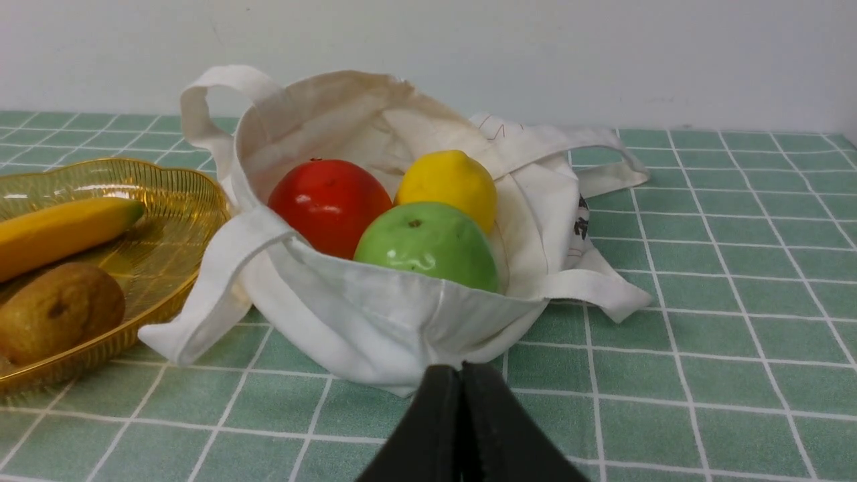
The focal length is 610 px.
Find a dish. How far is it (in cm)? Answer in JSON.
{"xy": [152, 258], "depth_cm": 40.0}
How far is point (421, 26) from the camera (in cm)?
52.8
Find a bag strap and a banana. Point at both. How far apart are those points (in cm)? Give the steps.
Bag strap: pixel (245, 243), depth ≈ 25.3 cm
Banana: pixel (67, 228), depth ≈ 38.6 cm
Offset in the image plane ≈ 15.2 cm
Depth offset = 38.6 − 25.3 = 13.3 cm
Distance = √(offset in the image plane² + depth offset²) = √(15.2² + 13.3²) = 20.2 cm
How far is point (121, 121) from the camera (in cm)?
59.0
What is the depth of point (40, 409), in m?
0.29
